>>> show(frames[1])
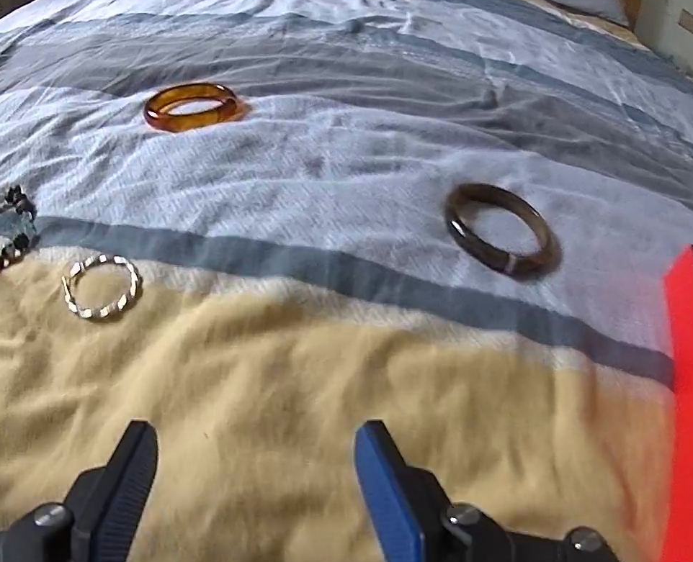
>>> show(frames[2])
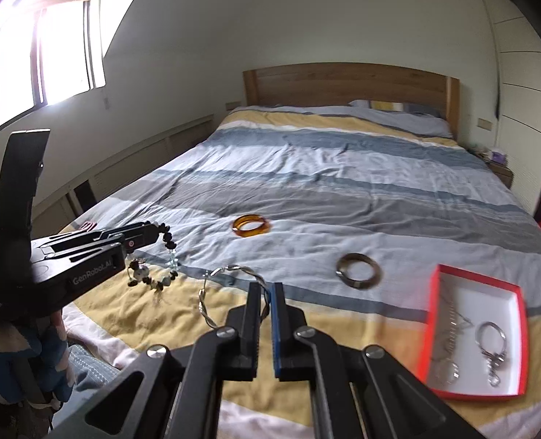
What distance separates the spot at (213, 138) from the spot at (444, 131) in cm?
155.5
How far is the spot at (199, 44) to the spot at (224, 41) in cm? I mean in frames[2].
29.2
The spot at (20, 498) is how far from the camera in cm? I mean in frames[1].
11.7
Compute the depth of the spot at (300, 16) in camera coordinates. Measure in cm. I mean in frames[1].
52.0
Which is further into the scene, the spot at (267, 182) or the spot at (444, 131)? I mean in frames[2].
spot at (444, 131)
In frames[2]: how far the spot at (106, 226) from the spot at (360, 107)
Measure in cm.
171.7
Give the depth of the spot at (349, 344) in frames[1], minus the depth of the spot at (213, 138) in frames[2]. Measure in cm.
-111.5
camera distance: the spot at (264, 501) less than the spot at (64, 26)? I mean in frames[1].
Yes.
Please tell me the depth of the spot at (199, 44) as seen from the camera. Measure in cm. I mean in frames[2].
166.4
